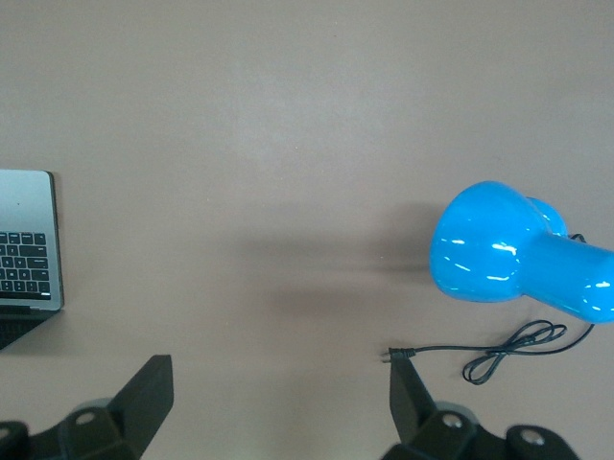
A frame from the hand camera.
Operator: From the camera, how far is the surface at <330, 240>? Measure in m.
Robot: 0.550 metres
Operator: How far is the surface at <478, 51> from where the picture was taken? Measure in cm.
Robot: 50.3 centimetres
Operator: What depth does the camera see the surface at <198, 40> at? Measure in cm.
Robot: 50.7 centimetres
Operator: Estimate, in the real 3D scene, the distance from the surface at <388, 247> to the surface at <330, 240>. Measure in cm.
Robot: 8.6 centimetres
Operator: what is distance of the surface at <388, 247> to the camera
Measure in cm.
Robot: 55.0 centimetres
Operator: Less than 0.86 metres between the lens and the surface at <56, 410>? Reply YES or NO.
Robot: YES
